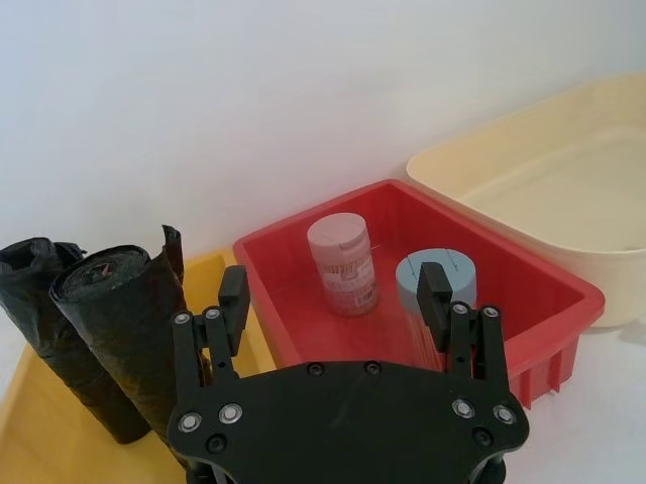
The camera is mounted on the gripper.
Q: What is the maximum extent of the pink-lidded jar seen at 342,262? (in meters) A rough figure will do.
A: Roughly 0.10 meters
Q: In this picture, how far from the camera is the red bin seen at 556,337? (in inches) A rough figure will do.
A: Roughly 9 inches
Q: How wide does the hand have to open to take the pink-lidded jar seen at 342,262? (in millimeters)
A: Roughly 49 millimeters
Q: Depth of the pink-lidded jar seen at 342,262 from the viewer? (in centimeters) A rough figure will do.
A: Roughly 34 centimeters
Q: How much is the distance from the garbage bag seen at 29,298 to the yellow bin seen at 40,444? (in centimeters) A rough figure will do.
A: Roughly 13 centimeters
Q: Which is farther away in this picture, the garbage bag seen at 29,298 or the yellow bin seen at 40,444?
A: The yellow bin
